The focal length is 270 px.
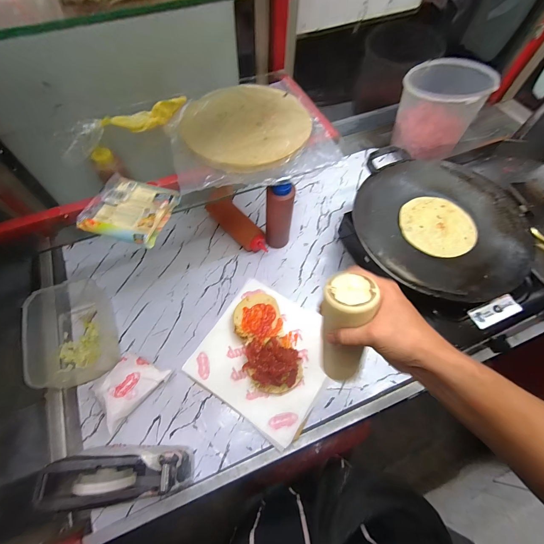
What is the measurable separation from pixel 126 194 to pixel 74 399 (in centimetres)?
41.3

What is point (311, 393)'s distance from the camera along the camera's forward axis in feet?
1.68

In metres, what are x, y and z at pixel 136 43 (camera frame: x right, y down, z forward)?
(-0.319, -0.527, 0.643)

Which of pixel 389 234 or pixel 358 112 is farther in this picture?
pixel 358 112

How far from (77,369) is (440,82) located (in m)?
1.08

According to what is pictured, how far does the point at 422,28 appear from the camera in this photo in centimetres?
76.6

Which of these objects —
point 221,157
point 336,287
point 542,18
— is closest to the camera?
point 336,287

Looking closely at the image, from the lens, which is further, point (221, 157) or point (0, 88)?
point (0, 88)

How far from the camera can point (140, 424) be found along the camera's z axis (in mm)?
472

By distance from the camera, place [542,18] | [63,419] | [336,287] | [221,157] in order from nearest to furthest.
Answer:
[336,287], [221,157], [63,419], [542,18]

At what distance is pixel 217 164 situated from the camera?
418 millimetres

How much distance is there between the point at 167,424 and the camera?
18.80 inches

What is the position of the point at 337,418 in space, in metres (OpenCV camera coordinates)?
(0.121, 0.277, 0.498)

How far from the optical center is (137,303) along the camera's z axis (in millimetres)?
591

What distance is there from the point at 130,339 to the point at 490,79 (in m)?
1.00

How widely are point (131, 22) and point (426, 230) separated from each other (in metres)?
0.78

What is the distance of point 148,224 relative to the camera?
1.157 ft

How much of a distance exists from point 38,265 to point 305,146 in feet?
2.03

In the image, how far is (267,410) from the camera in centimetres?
49.2

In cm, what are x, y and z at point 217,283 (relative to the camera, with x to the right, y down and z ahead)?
(-13.0, 3.0, 62.4)

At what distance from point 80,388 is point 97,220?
354mm

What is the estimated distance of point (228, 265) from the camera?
64.7cm

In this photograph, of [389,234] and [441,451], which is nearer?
[389,234]
